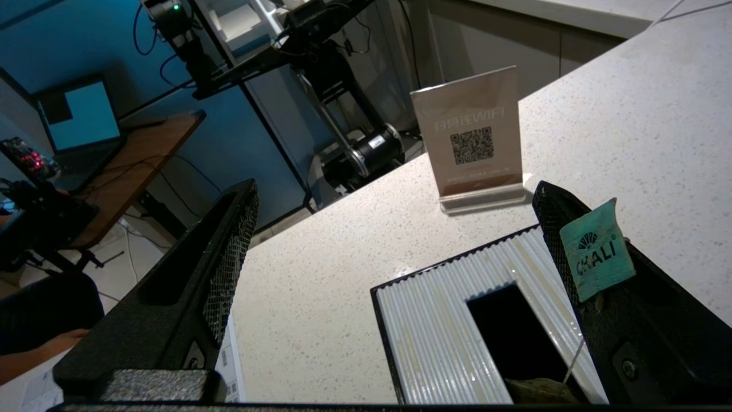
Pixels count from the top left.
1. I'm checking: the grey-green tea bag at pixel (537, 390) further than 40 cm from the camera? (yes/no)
No.
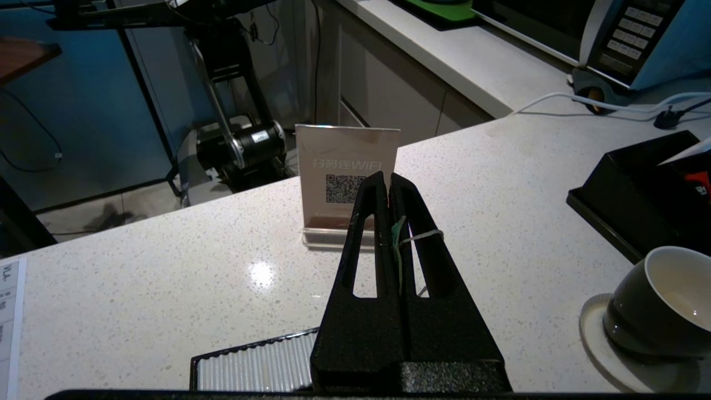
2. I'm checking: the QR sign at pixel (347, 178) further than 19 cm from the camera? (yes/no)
Yes.
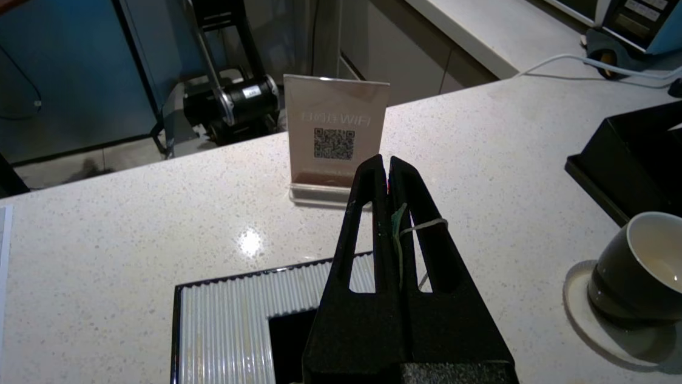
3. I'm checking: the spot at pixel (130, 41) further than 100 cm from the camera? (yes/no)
Yes.
